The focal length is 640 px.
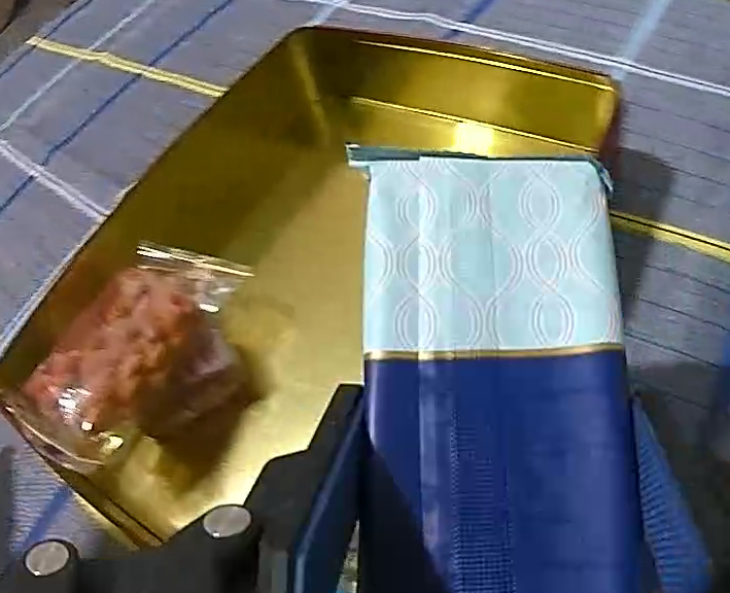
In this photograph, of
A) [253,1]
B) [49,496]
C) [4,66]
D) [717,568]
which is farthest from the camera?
[4,66]

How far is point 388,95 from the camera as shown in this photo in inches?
12.49

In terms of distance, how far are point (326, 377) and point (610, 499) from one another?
15.7cm

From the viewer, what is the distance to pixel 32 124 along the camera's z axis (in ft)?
1.405

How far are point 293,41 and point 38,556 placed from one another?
282 mm

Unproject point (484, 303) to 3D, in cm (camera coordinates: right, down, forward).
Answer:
(2.3, 0.1, 12.0)

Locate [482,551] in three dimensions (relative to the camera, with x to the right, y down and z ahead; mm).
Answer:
(18, 43, 99)

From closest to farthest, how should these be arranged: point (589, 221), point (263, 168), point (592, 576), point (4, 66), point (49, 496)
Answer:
point (592, 576) < point (589, 221) < point (49, 496) < point (263, 168) < point (4, 66)

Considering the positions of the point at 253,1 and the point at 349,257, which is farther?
the point at 253,1

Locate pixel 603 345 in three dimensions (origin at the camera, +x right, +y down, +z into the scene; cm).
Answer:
(4.4, 1.0, 11.2)

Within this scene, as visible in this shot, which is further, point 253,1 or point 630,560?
point 253,1

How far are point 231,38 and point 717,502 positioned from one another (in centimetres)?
42.7

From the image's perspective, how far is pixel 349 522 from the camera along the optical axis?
100 mm

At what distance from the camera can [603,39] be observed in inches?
12.73

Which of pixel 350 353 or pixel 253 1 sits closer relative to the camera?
pixel 350 353

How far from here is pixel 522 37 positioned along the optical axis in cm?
34.2

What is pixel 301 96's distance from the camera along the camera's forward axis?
32.7 centimetres

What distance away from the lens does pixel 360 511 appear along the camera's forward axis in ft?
0.349

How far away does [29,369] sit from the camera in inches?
9.15

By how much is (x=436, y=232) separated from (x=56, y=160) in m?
0.352

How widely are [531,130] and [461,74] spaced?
42 mm

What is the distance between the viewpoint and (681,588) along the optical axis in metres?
0.074

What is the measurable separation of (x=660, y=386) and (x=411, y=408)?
5.18 inches
